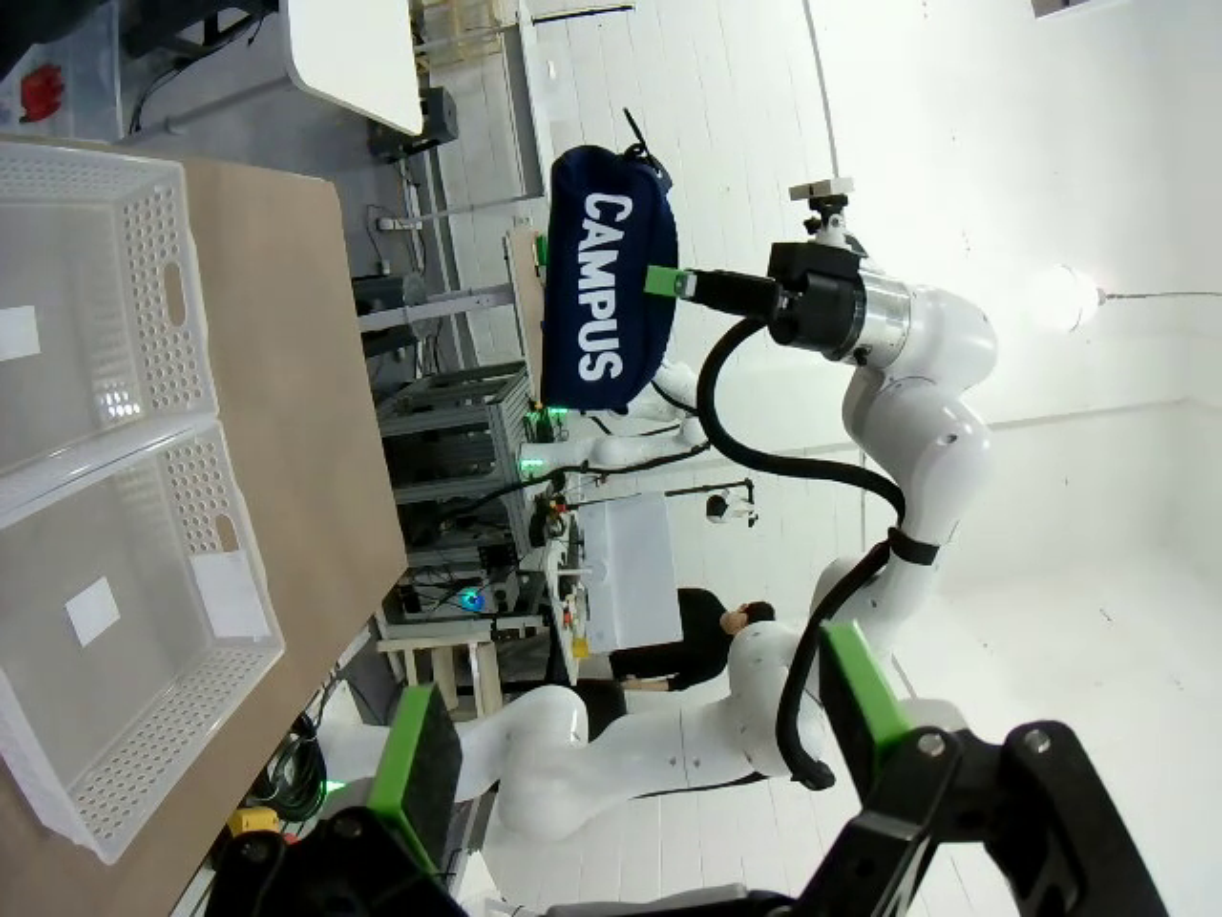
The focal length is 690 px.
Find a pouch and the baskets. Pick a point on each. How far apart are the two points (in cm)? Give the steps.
Pouch: at (606, 289), depth ≈ 51.2 cm
Baskets: at (165, 304), depth ≈ 46.5 cm
Difference across the image ≈ 35.5 cm
Depth difference = 51.2 - 46.5 = 4.7 cm
Distance = √(difference across the image² + depth difference²) = √(35.5² + 4.7²) = 35.8 cm
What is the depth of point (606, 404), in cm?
54.3
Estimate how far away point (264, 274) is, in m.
0.70
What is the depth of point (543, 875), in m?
2.83
